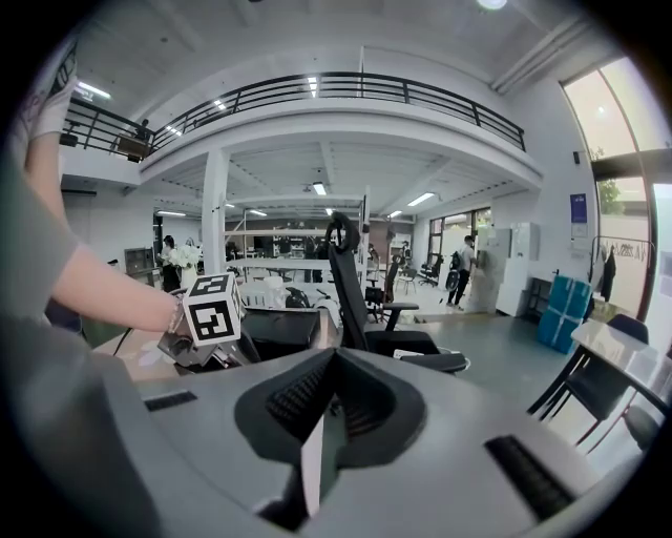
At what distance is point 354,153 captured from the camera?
8.015 feet

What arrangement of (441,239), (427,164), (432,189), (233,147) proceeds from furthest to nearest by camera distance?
(441,239) → (432,189) → (427,164) → (233,147)

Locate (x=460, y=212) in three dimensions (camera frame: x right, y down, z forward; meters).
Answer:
(3.992, -1.875, 4.257)

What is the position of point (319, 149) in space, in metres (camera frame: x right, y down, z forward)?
(-0.325, -2.088, 2.345)

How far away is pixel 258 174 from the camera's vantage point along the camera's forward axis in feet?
10.515

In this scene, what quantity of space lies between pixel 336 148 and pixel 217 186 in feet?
6.422

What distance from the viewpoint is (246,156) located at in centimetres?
232.5

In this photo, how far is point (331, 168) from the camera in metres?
2.700

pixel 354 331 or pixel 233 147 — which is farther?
pixel 233 147

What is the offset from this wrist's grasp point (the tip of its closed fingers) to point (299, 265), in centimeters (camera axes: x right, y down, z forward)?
(-53.4, -11.8, 206.2)

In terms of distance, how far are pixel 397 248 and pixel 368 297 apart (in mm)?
4196

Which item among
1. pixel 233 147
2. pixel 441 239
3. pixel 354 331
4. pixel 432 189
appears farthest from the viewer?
pixel 441 239

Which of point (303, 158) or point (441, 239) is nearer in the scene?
point (303, 158)

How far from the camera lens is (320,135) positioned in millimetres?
1618

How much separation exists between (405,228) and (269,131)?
222.22 inches

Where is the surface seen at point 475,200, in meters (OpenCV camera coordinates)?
(3.888, -1.989, 3.448)

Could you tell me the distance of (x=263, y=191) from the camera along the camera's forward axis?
4145 mm

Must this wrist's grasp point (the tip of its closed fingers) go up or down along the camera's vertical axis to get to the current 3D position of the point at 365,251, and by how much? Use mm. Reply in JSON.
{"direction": "up", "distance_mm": 273}

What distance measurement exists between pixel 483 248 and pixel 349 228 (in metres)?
4.007

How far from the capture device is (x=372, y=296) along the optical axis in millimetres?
2513

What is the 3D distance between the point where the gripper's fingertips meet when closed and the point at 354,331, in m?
0.523

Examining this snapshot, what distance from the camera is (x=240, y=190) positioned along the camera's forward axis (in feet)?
13.234

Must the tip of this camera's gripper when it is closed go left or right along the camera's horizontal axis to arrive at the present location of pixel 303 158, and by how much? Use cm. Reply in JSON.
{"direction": "left", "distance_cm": 65.1}

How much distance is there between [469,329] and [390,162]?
3.352 m

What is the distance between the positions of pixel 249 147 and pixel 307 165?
4.584ft

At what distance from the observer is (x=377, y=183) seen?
3.733 metres

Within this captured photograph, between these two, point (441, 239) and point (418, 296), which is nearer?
point (418, 296)
